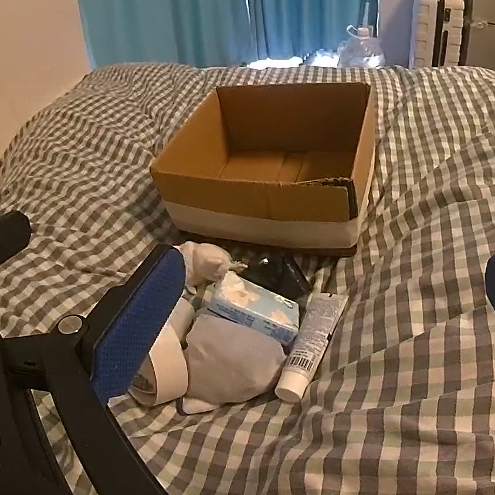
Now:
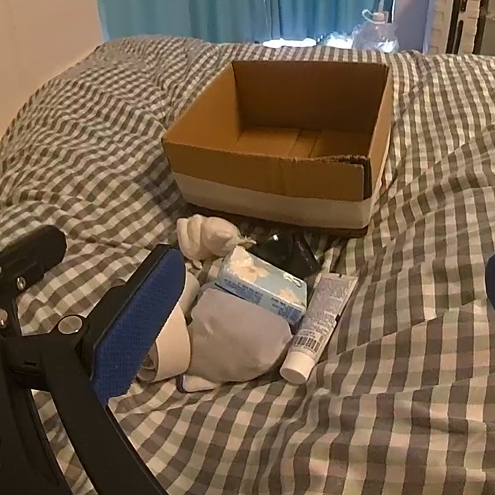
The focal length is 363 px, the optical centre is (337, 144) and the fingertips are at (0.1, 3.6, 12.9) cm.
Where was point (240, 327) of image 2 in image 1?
[234, 350]
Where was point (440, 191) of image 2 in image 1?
[426, 207]
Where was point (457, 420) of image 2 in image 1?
[445, 432]
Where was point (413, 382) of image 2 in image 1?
[402, 397]
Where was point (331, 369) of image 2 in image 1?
[324, 387]
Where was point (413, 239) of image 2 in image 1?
[400, 256]
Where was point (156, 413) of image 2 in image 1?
[158, 435]
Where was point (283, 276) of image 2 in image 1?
[274, 298]
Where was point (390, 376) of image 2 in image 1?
[380, 392]
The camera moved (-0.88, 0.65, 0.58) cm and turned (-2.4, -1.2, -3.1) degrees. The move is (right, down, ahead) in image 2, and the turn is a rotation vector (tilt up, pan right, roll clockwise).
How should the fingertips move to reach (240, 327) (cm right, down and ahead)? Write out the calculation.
In image 1: (234, 350)
Lens distortion: too large to triangulate
Estimated depth ≈ 22.1 cm
Right of the camera ≈ -6.7 cm
Down from the camera ≈ 12.7 cm
Offset = (right, down, depth) - fingertips = (-6.7, 12.7, 22.1) - (0.1, 3.6, 12.9) = (-6.8, 9.1, 9.2) cm
Between the fingers? no
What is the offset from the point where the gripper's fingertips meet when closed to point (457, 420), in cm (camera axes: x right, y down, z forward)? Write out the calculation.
In image 1: (445, 432)
Lens distortion: too large to triangulate
Estimated depth ≈ 13.0 cm
Right of the camera ≈ 5.8 cm
Down from the camera ≈ 13.4 cm
Offset = (right, down, depth) - fingertips = (5.8, 13.4, 13.0) - (0.1, 3.6, 12.9) = (5.7, 9.8, 0.1) cm
Between the fingers? no
